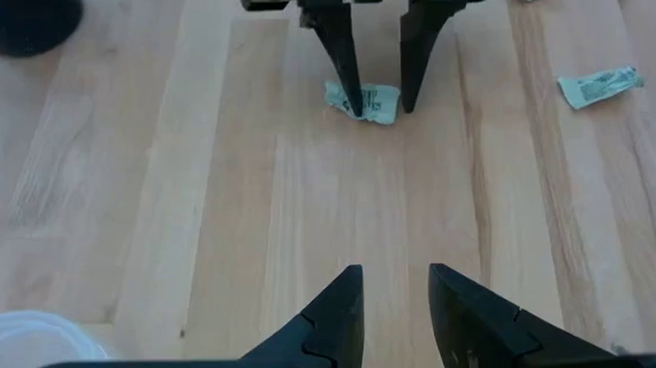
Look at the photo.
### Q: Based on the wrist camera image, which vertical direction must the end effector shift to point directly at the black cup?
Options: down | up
up

